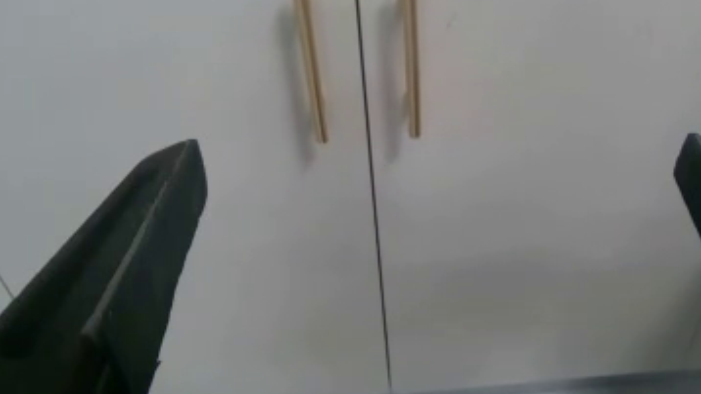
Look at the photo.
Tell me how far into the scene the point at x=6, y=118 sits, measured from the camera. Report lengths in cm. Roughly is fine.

That's 58 cm.

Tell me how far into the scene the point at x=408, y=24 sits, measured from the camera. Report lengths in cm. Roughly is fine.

That's 50 cm.

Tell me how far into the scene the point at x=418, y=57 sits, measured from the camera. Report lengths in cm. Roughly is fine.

That's 53 cm.

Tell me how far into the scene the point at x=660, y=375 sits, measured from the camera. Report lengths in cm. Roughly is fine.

That's 89 cm.

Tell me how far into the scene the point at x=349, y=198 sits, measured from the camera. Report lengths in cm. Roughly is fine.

That's 64 cm.

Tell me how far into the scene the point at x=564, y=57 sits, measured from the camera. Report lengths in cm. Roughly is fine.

That's 53 cm.

